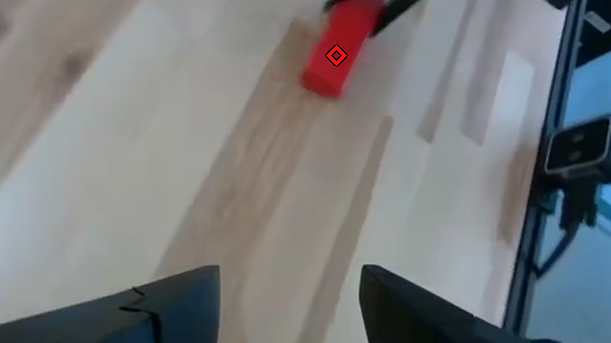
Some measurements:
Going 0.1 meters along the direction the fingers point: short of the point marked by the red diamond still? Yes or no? yes
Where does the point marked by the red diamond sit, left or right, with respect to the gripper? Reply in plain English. My answer: right.
